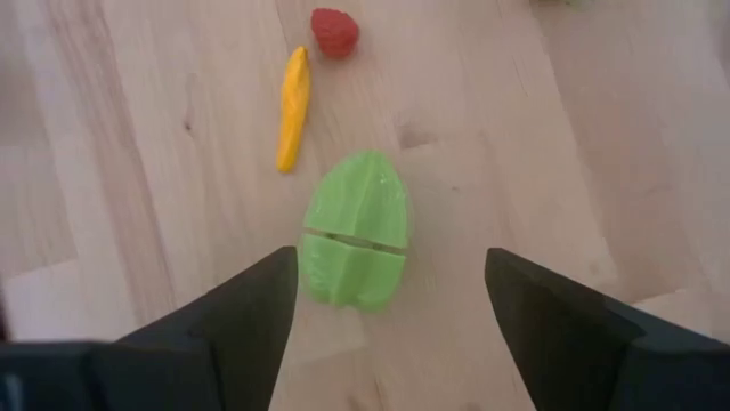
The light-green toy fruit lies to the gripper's left.
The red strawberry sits 14 centimetres from the gripper's fingertips.
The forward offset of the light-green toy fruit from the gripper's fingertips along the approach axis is 5 centimetres.
